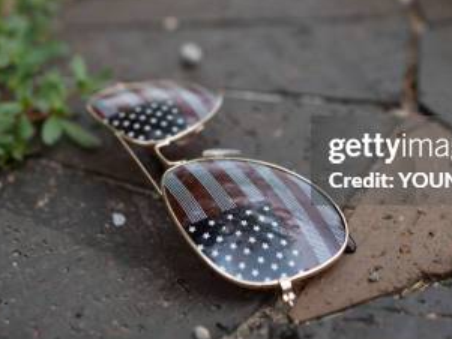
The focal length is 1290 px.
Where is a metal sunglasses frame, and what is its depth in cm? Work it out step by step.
Position in the image: (209, 158)
Endpoints: (98, 92), (320, 272)
Span in the image = sqrt((320 - 98)^2 + (272 - 92)^2) = 286 px
Physical span: about 11.6 cm
Depth = focal length * physical span / span in the image = 1290 * 11.6 / 286 = 52.3 cm
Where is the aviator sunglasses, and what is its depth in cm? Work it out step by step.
Position in the image: (226, 191)
Endpoints: (105, 89), (322, 269)
Span in the image = sqrt((322 - 105)^2 + (269 - 89)^2) = 282 px
Physical span: about 10.4 cm
Depth = focal length * physical span / span in the image = 1290 * 10.4 / 282 = 47.6 cm
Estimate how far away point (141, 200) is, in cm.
52.2
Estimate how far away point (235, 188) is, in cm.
48.0
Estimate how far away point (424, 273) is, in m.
0.474
